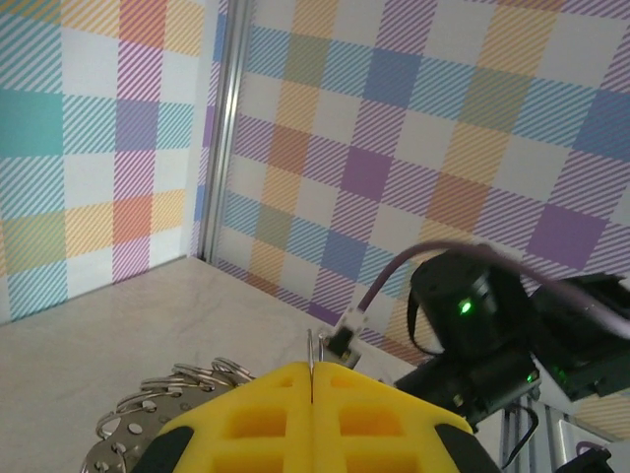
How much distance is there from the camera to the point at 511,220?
64.7 cm

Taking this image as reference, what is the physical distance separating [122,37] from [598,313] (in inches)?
27.36

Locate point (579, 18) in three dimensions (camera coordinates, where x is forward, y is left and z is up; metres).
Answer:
(0.545, -0.384, 0.312)

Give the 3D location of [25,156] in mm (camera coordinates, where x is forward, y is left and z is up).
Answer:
(533, 396, 114)

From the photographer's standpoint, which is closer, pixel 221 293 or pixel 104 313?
pixel 104 313

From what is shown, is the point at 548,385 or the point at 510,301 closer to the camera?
the point at 510,301

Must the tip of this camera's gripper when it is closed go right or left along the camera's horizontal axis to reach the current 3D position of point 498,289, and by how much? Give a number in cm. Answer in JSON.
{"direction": "right", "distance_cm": 12.8}

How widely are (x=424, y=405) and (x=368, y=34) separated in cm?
73.1

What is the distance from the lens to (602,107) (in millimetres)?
557

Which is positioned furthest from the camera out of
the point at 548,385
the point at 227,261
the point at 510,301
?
the point at 227,261

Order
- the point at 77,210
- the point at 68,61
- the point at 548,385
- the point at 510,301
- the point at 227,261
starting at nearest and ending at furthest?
the point at 510,301 → the point at 68,61 → the point at 77,210 → the point at 548,385 → the point at 227,261

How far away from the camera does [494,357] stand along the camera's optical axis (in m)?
0.28

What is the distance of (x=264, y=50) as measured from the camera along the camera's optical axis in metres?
0.78

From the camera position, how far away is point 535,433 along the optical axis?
61.3cm

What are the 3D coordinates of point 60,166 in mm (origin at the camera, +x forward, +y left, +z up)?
(580, 377, 109)

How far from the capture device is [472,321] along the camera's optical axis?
0.26 meters

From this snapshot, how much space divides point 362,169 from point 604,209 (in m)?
0.39

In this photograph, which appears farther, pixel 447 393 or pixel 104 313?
pixel 104 313

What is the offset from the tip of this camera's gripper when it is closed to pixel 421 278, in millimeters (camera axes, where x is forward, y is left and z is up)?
(200, -84, 5)

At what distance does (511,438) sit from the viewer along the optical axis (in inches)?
23.85

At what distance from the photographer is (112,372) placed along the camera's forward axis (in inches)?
21.28

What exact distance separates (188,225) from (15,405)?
494 millimetres

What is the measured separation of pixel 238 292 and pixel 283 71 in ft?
1.51

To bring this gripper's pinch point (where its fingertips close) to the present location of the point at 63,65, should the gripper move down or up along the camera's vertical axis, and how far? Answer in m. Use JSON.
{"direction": "up", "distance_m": 0.276}

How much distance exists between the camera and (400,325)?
0.78 meters

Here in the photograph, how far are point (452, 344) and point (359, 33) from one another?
0.60 m

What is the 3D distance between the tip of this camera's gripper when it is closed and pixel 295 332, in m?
0.65
